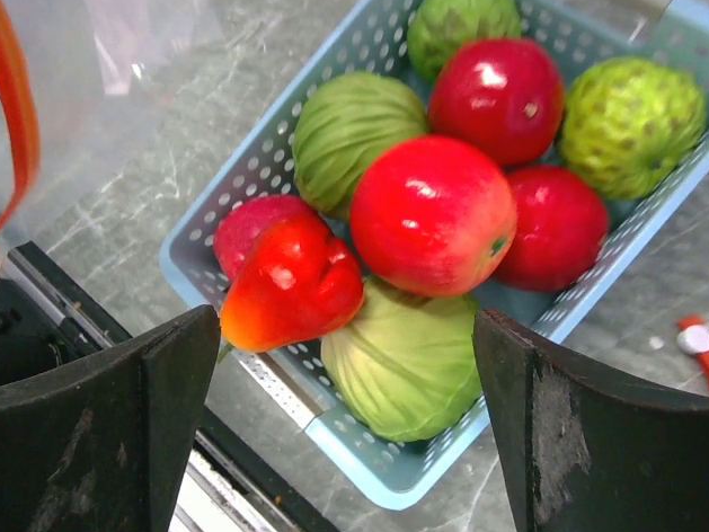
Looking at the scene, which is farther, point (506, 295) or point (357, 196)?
point (506, 295)

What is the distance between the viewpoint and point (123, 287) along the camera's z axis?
38.3cm

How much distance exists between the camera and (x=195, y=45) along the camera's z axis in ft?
1.321

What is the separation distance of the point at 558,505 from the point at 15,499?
92 millimetres

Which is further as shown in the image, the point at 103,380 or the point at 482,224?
the point at 482,224

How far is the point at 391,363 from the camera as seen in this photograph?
0.737 ft

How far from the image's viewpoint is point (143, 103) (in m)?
0.409

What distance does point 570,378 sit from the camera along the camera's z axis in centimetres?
8.3

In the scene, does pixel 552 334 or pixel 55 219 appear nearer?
pixel 552 334

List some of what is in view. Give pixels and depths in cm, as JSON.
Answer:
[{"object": "light blue plastic basket", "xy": [382, 473], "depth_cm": 22.8}]

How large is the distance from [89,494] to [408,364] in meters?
0.162

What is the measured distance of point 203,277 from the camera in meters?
0.285

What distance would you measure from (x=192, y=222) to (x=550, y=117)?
0.218 metres

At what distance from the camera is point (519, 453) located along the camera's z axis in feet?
0.345

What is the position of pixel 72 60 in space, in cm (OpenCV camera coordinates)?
(-28.2, -20.6, 44.2)

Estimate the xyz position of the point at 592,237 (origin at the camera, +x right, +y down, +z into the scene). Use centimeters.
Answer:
(12.7, -1.5, 23.3)

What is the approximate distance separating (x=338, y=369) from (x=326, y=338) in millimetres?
20

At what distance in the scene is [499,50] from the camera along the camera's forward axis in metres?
0.233
